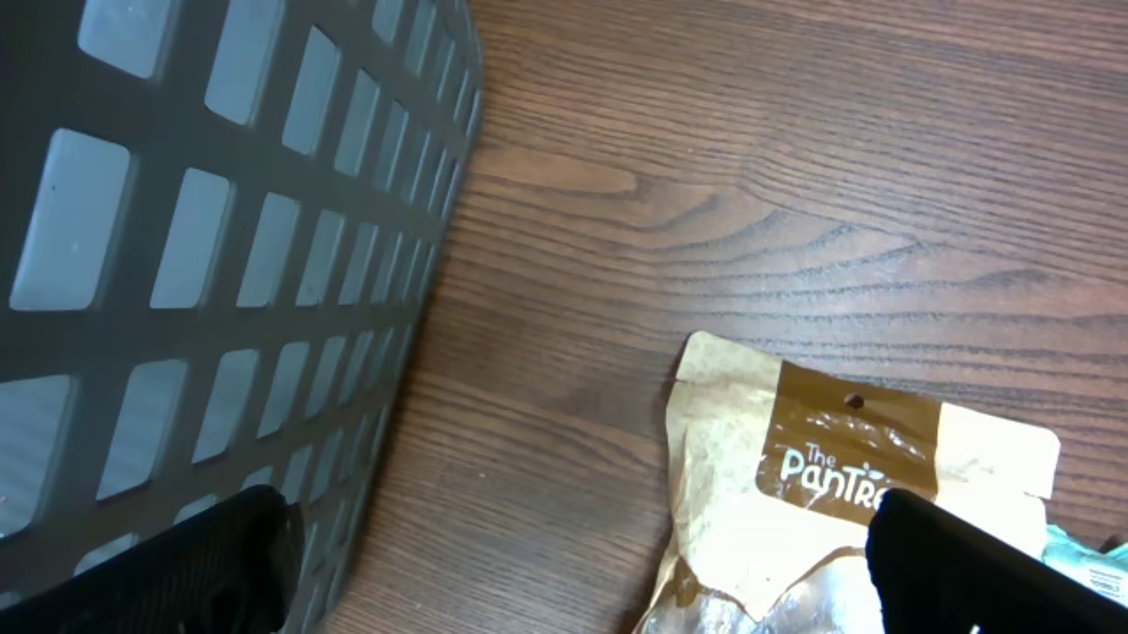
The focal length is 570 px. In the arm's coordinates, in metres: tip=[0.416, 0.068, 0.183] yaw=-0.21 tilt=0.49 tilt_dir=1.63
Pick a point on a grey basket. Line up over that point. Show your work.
Grey basket: at (240, 132)
Going straight down, the gripper lands at: (617, 395)
Gap right in the picture ≈ -0.066 m
Gap up in the picture ≈ 0.070 m
Picture right, in the arm's axes = (cos(yaw), sin(yaw)) = (cos(-0.21), sin(-0.21)) = (0.978, -0.208)
Picture up, in the arm's axes = (-sin(yaw), cos(yaw)) = (0.208, 0.978)
Move = gap right · picture right + gap up · picture up = -0.066 · (0.978, -0.208) + 0.070 · (0.208, 0.978) = (-0.050, 0.082) m
Goal = tip + move = (0.416, 0.068) + (-0.050, 0.082) = (0.366, 0.150) m
Length of the move = √((-0.050)² + 0.082²) = 0.096 m
Lined up to begin with (within 0.02 m)? 0.096 ≥ 0.02, so no
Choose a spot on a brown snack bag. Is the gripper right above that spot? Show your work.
Brown snack bag: at (797, 441)
Going straight down, the gripper lands at: (617, 395)
Gap right in the picture ≈ 0.078 m
Gap up in the picture ≈ -0.014 m
Picture right, in the arm's axes = (cos(yaw), sin(yaw)) = (cos(-0.21), sin(-0.21)) = (0.978, -0.208)
Picture up, in the arm's axes = (-sin(yaw), cos(yaw)) = (0.208, 0.978)
Move = gap right · picture right + gap up · picture up = 0.078 · (0.978, -0.208) + (-0.014) · (0.208, 0.978) = (0.073, -0.030) m
Goal = tip + move = (0.416, 0.068) + (0.073, -0.030) = (0.489, 0.038) m
Length of the move = √(0.073² + (-0.030)²) = 0.079 m
Lined up (within 0.02 m)? 0.079 ≥ 0.02, so no
